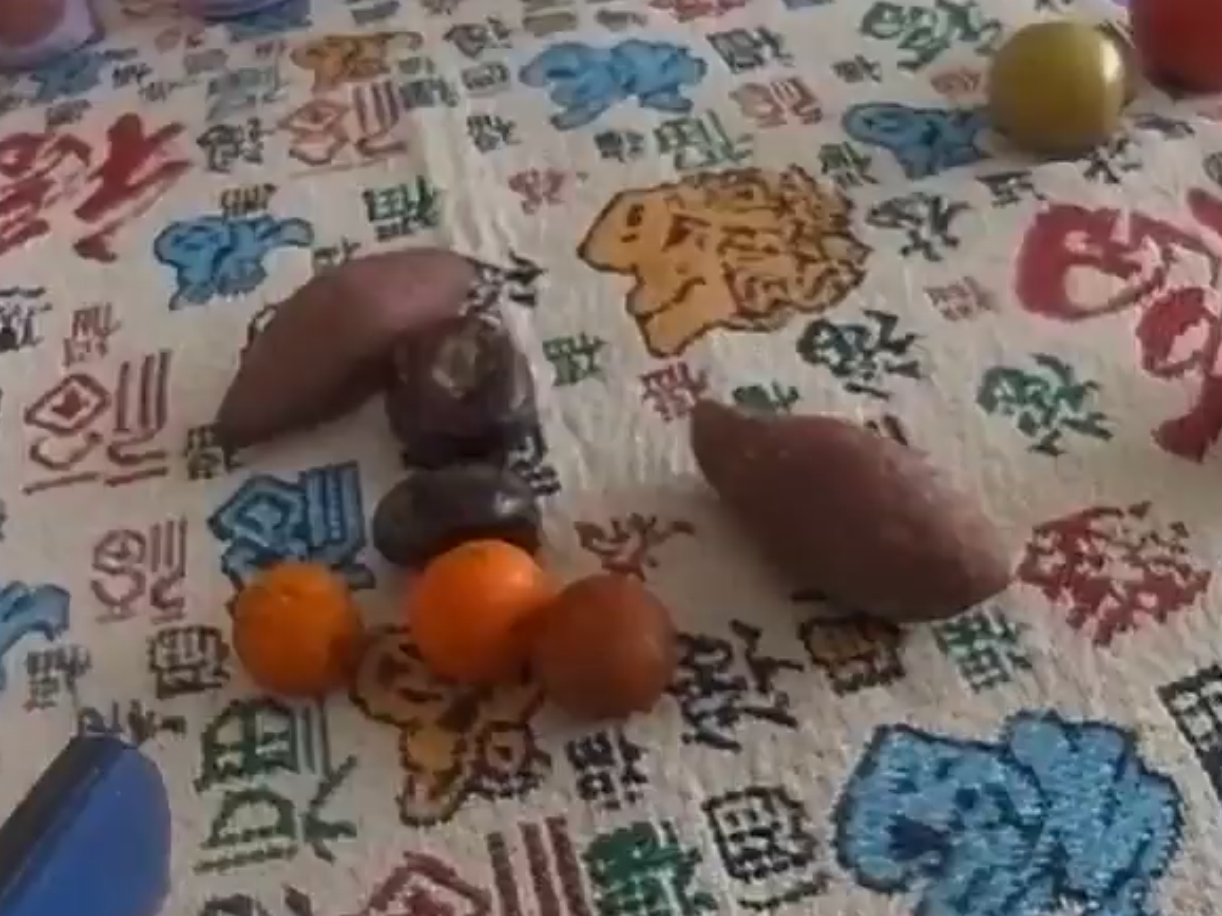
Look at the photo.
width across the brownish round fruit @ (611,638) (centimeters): 3.2
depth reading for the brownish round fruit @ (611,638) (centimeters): 28.2
